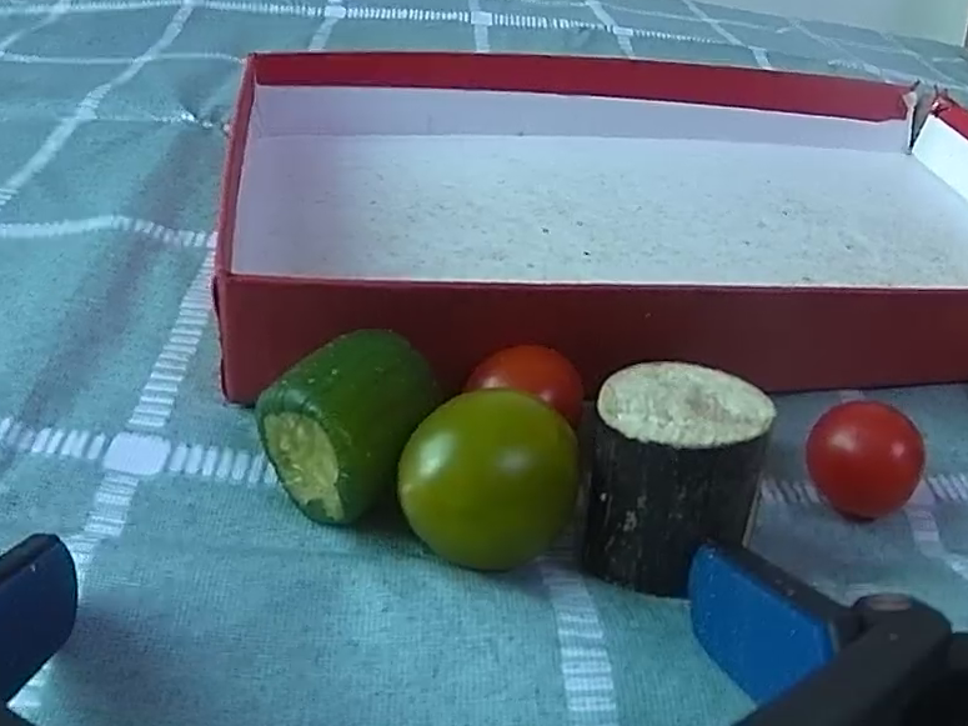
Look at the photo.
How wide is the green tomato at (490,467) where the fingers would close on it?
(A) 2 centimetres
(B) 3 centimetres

B

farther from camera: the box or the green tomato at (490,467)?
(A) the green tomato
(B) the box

B

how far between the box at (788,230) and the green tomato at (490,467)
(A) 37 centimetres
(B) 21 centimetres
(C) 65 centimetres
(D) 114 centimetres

B

